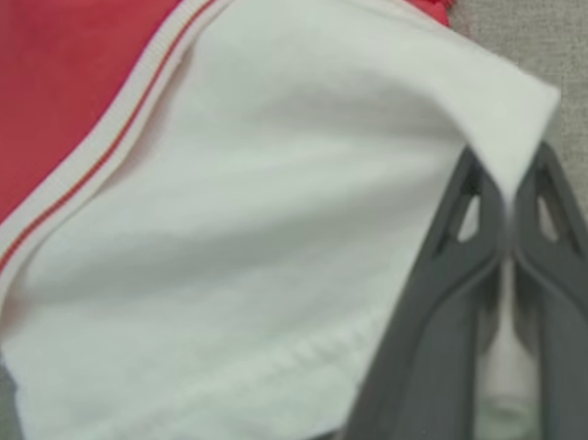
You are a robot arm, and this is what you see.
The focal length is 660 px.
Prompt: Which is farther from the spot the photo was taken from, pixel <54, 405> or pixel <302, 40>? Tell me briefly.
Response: The more distant is pixel <54, 405>.

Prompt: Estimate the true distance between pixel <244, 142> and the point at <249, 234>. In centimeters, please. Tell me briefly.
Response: Looks like 2.0 cm.

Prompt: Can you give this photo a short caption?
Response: A dark gripper pinches the corner of a red and white piece of fabric.

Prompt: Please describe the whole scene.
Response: A dark gripper at the lower right is pinching a corner of white fabric. The white fabric joins a red piece along a pale band with a thin red stripe. It all lies over a grey, woven-looking surface.

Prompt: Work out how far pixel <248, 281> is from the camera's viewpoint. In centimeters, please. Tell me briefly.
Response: It's roughly 14.2 cm from the lens.

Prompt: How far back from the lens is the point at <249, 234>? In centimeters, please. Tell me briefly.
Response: Roughly 13.8 cm.

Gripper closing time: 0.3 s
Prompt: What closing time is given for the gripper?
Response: The gripper closing time is given as 0.3 s.

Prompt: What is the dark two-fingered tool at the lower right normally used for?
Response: It is a gripper, normally used for grasping and holding things.

